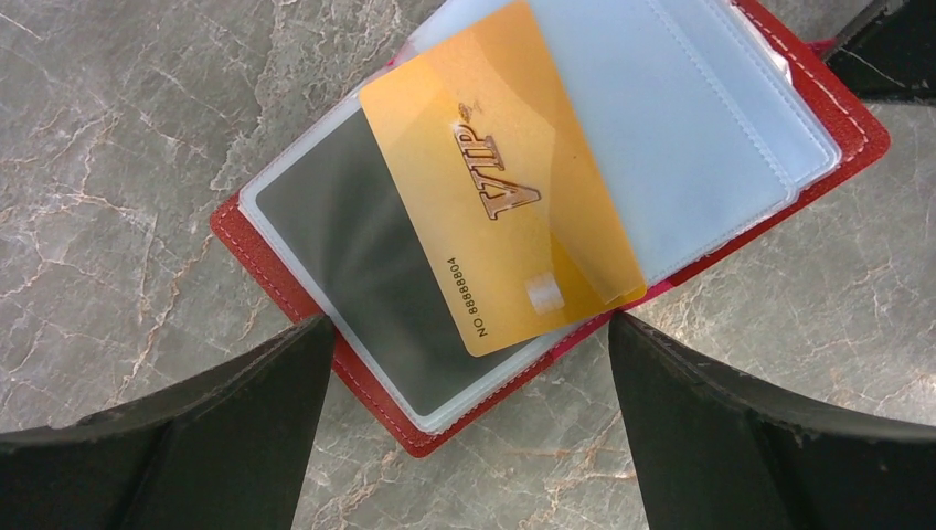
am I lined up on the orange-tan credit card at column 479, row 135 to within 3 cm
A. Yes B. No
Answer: B
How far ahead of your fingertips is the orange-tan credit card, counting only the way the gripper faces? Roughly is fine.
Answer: 3 cm
